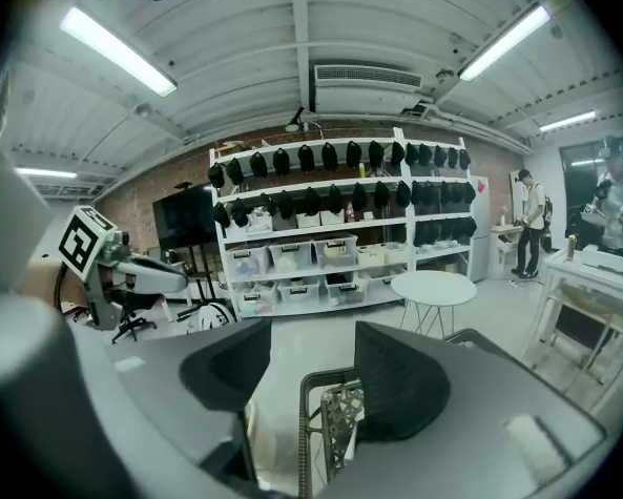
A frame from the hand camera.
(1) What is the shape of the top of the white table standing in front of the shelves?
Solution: The tabletop is round.
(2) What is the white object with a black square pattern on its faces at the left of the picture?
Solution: It is a cube bearing fiducial markers.
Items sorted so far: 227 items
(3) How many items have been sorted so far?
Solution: 227 items.
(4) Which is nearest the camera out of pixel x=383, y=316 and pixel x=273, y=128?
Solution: Pixel x=383, y=316
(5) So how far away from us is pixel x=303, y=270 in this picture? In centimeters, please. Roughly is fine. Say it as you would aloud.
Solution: One hundred fifty-six centimetres
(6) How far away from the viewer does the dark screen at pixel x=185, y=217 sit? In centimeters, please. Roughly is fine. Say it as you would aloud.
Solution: One hundred sixty-three centimetres
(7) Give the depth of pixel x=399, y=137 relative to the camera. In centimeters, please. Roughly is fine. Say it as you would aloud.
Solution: One hundred twenty-six centimetres
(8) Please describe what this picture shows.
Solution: The picture shows a wide-angle view past a pair of dark gripper fingers into a workshop-like room with white shelving, rows of black items, storage containers, tables and people on the right.
